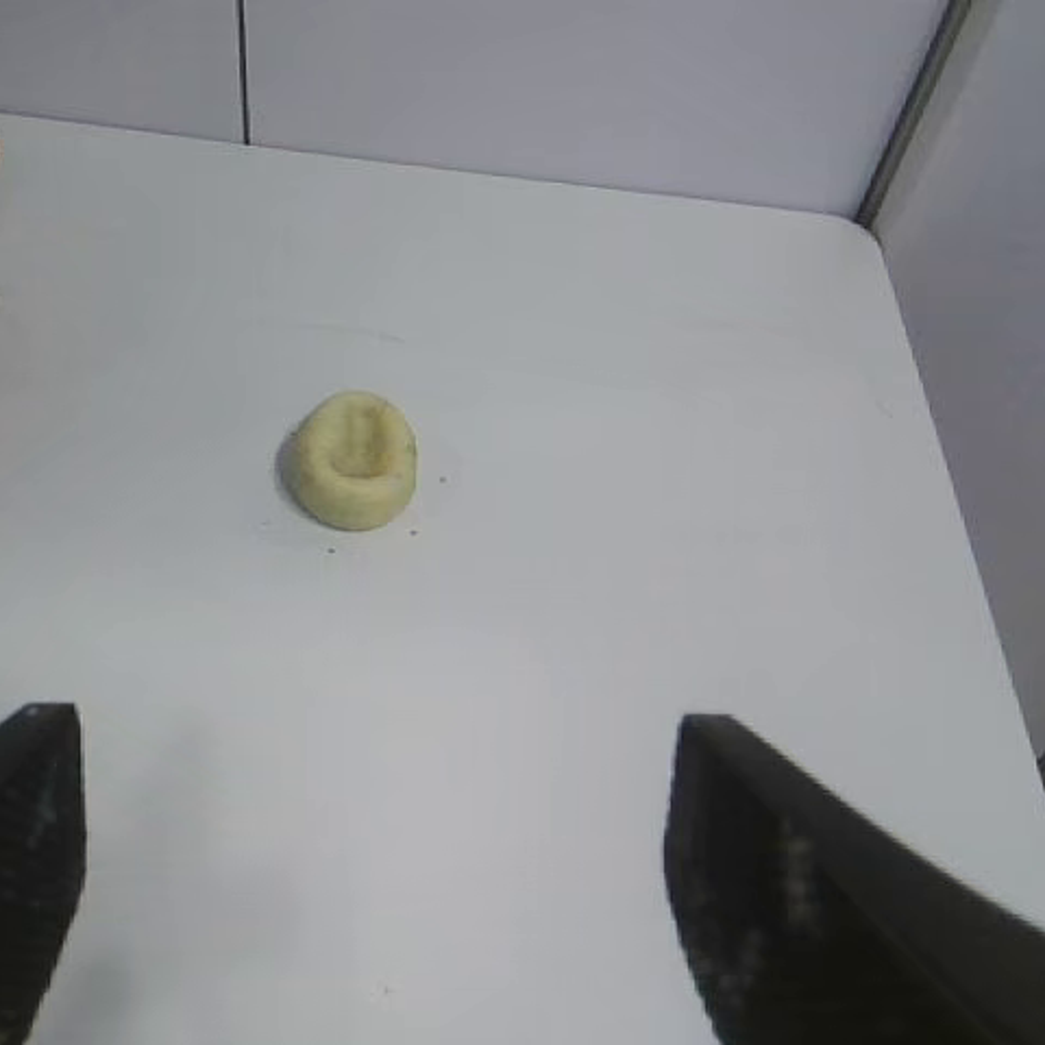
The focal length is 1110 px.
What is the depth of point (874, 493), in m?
0.516
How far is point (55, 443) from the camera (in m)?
0.505
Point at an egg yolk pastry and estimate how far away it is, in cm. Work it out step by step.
Pixel: (351, 460)
Endpoints: (306, 512), (404, 413)
Size in the image = √((404 − 306)² + (512 − 413)²) = 139 px
Real size ≈ 6.1 cm
Depth = focal length × real size ÷ size in the image = 1110 × 6.1 ÷ 139 = 48.7 cm
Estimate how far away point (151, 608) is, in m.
0.443
